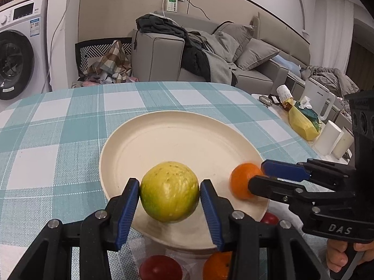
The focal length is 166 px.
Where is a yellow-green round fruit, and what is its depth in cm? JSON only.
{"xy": [170, 192], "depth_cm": 10.3}
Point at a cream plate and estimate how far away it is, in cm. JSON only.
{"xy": [174, 132], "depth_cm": 24.2}
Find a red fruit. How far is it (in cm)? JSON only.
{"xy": [160, 271], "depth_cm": 8.5}
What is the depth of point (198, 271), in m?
0.109
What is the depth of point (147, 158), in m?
0.198
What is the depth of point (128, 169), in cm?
18.1
